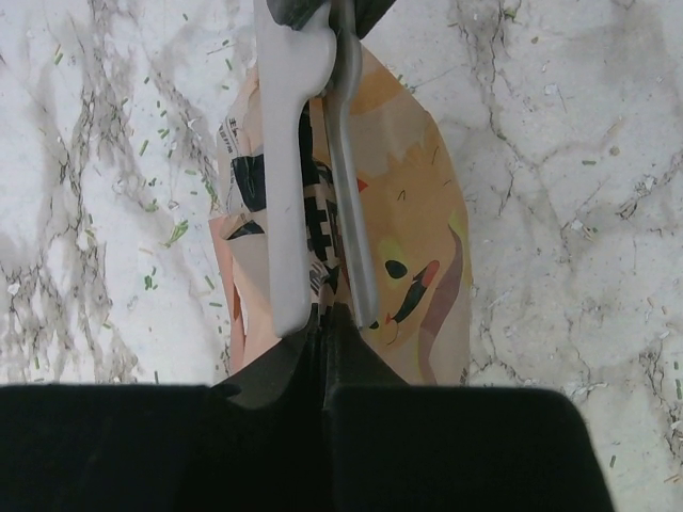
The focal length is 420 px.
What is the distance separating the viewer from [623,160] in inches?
9.62

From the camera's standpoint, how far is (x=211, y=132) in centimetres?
28.6

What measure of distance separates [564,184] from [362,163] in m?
0.159

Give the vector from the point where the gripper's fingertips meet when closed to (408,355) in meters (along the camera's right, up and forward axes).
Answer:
(0.033, -0.020, 0.020)

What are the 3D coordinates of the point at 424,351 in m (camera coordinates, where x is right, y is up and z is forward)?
(0.034, -0.038, 0.179)

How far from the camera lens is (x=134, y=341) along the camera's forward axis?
0.307 metres

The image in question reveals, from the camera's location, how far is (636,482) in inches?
10.03

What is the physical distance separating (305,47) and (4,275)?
347 millimetres

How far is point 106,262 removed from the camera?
1.006ft

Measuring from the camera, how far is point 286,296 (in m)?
0.108

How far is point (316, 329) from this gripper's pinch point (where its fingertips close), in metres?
0.034

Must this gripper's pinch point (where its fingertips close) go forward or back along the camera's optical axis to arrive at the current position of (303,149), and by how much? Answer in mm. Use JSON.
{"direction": "back", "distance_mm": 36}

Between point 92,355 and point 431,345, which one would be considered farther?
point 92,355

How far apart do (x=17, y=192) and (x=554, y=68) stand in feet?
1.268

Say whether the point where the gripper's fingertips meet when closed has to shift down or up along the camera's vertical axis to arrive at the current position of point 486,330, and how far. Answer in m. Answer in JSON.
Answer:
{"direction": "down", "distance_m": 0.025}

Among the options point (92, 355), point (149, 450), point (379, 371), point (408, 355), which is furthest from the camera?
point (92, 355)

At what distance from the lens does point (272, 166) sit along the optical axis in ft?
0.361

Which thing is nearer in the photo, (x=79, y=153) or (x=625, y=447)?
(x=625, y=447)

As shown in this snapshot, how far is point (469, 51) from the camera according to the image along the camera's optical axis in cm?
25.5

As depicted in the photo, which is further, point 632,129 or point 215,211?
point 215,211

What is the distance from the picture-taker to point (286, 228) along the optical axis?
108 millimetres

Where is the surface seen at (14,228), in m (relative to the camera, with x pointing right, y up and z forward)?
(-0.255, 0.025, 0.319)

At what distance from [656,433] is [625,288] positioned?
91 mm

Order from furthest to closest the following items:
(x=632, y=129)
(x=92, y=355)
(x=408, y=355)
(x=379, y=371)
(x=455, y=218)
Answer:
(x=92, y=355) > (x=632, y=129) > (x=455, y=218) > (x=408, y=355) > (x=379, y=371)

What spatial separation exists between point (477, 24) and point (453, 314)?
182 mm

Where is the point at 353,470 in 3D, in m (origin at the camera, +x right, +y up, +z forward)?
(0.001, -0.015, 0.029)

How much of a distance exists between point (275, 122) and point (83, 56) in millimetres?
279
